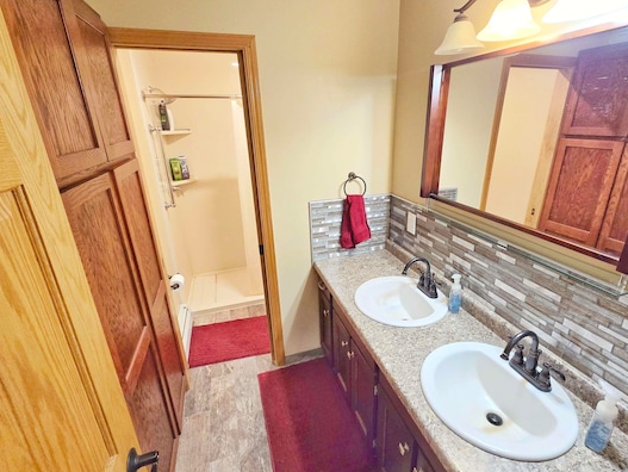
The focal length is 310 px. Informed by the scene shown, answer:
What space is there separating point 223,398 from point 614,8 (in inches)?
99.0

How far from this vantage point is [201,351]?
2.51 m

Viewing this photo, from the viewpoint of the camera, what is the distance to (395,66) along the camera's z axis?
1.81m

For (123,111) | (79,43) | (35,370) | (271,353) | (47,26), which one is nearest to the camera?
(35,370)

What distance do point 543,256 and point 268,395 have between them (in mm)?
1779

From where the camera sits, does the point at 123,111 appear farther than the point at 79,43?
Yes

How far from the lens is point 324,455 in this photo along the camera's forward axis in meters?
1.64

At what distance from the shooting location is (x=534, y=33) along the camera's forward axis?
101 cm

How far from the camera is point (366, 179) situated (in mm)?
2007

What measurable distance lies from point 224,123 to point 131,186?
204cm

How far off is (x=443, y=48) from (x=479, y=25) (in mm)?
180

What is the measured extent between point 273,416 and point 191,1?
2245 mm

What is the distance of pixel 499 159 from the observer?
4.04ft

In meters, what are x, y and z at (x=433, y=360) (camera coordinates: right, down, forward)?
(0.44, 0.46, 1.12)

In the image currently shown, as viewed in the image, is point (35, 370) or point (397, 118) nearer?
point (35, 370)

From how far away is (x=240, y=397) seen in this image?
207 cm

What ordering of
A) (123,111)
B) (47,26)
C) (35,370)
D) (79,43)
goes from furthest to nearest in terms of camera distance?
1. (123,111)
2. (79,43)
3. (47,26)
4. (35,370)

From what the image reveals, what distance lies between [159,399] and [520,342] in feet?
5.23

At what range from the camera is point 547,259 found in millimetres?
1035

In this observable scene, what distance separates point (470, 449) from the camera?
822 mm

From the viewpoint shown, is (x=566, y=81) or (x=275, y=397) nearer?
(x=566, y=81)

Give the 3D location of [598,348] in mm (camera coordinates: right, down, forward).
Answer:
(865, 341, 888)

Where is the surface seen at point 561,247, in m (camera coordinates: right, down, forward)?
(0.82, 0.04, 0.98)
